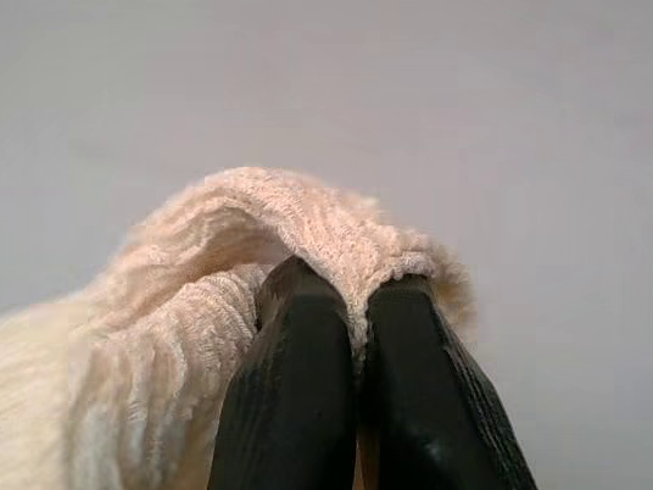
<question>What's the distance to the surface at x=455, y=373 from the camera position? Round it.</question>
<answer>around 6 cm</answer>
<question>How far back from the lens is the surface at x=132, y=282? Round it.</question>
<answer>around 10 cm</answer>
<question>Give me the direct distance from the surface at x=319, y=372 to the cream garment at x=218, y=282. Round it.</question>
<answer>around 4 cm</answer>
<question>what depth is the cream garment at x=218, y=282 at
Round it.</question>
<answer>around 9 cm</answer>
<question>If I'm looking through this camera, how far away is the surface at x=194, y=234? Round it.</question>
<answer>around 10 cm</answer>
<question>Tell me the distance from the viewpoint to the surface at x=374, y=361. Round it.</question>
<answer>around 7 cm</answer>
